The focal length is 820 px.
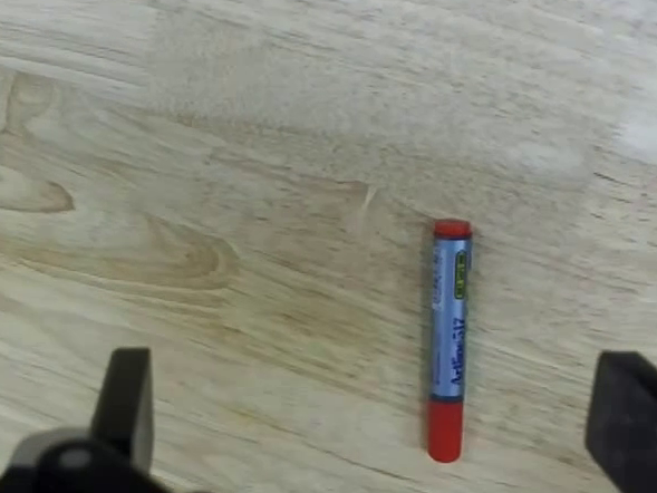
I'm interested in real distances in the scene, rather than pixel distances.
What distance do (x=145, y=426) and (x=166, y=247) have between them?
0.306m

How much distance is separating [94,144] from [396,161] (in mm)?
157

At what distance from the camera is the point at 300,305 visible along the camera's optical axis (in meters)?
0.438

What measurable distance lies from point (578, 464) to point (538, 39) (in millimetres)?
222

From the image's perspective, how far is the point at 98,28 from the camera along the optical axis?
41.0 cm

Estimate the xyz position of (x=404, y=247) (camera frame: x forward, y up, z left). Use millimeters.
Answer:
(430, -1, -38)

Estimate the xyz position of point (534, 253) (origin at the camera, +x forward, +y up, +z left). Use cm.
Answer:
(42.9, -0.4, -10.2)

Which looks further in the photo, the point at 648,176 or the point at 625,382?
the point at 648,176

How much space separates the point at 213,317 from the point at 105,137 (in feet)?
0.368

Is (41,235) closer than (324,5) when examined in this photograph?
No

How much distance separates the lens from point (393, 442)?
454 millimetres

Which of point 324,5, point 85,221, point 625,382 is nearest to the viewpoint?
point 625,382

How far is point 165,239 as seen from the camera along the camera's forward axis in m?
0.433

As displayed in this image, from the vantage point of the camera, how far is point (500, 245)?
0.429 meters

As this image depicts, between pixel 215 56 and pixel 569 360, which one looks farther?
pixel 569 360

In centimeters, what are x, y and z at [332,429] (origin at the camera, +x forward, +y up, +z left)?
(45.4, -10.2, -0.2)

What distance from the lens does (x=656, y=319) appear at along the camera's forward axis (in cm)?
43.4

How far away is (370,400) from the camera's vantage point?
449mm

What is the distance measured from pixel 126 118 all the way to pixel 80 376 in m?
0.149

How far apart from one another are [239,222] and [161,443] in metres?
0.139

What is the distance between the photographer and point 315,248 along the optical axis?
43.1cm

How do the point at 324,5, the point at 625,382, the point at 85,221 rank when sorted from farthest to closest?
the point at 85,221 > the point at 324,5 > the point at 625,382

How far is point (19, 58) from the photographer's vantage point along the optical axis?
0.414 meters
